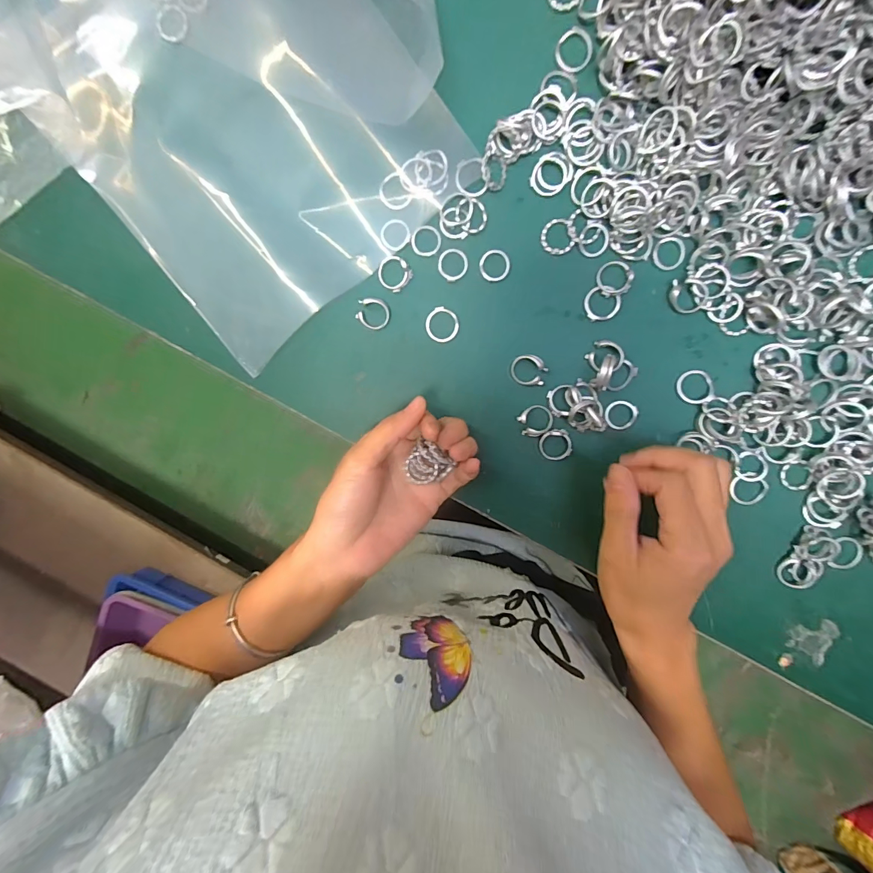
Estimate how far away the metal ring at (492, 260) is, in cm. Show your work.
Opposite edges: (494, 249), (494, 282)
Real size ~ 2.2 cm
Apparent size = 282 - 249 = 33 px
Focal length ~ 410 px
Distance = focal length * real size / apparent size = 410 * 2.2 / 33 = 27.3 cm
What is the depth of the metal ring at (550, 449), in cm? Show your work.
Opposite edges: (537, 445), (572, 445)
Real size ~ 2.4 cm
Apparent size = 572 - 537 = 35 px
Distance = focal length * real size / apparent size = 410 * 2.4 / 35 = 28.1 cm
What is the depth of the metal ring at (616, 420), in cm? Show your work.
Opposite edges: (604, 415), (638, 415)
Real size ~ 2.3 cm
Apparent size = 638 - 604 = 34 px
Distance = focal length * real size / apparent size = 410 * 2.3 / 34 = 27.7 cm
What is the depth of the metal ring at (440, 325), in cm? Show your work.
Opposite edges: (442, 306), (442, 344)
Real size ~ 2.6 cm
Apparent size = 344 - 306 = 38 px
Distance = focal length * real size / apparent size = 410 * 2.6 / 38 = 28.1 cm
